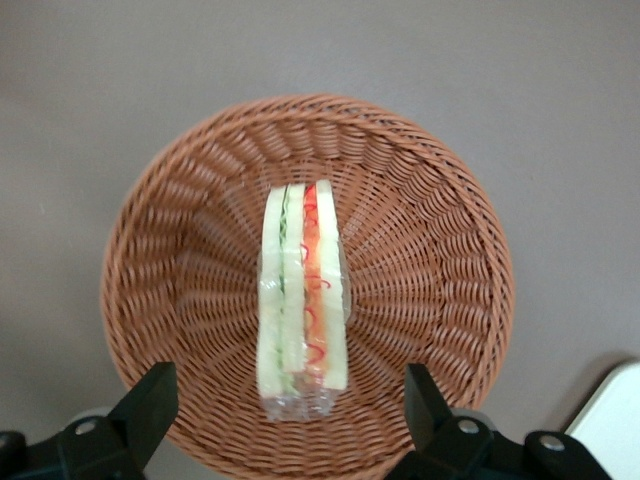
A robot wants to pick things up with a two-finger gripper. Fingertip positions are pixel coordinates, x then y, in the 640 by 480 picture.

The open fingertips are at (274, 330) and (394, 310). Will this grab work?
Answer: No

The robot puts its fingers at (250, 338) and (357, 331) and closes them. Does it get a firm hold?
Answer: Yes

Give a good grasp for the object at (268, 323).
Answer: [[241, 294], [362, 286]]

